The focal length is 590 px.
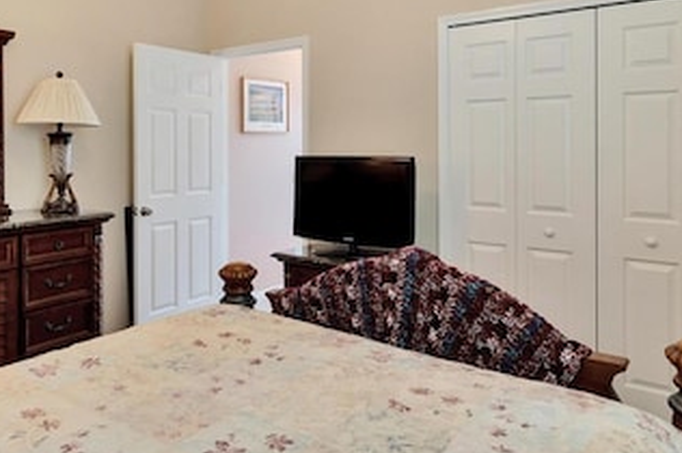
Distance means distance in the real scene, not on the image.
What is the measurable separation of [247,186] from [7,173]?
211 centimetres

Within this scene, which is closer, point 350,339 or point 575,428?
point 575,428

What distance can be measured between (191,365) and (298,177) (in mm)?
2239

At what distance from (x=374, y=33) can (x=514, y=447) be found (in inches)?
117

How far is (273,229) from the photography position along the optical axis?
5.36 meters

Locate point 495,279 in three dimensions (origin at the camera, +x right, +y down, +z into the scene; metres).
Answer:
(0.82, 0.27, 3.35)

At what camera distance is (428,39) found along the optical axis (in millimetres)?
3438

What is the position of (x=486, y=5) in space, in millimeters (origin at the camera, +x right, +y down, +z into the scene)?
(795, -1239, 3230)

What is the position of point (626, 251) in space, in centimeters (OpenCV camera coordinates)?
(135, 10, 299)

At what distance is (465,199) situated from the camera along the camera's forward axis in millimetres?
3412

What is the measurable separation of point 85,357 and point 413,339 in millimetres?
941

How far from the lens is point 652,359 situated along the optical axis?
2991 millimetres

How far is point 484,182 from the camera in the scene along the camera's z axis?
3.35 metres

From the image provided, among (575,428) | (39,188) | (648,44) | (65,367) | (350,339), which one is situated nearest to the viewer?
(575,428)

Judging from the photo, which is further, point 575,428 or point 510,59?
point 510,59

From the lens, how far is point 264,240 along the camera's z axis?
17.3 ft

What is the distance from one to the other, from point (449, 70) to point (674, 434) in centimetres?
247

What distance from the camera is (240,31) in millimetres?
4234

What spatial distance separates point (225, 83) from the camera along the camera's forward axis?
14.5 feet

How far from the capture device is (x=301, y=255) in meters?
3.60

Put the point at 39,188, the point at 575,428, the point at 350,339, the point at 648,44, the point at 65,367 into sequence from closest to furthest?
the point at 575,428 → the point at 65,367 → the point at 350,339 → the point at 648,44 → the point at 39,188

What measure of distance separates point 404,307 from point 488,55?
1939mm
